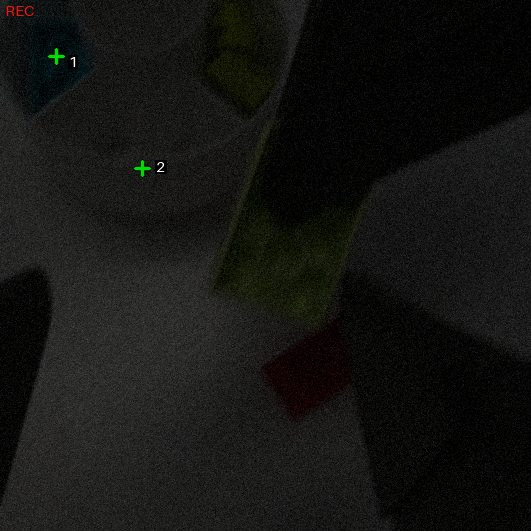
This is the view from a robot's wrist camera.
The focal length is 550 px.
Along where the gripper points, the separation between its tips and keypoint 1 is 186 millimetres.
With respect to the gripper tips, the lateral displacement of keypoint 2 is 28 millimetres to the left.
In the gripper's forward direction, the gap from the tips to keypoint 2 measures 99 millimetres.
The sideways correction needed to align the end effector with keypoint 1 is 85 millimetres to the left.
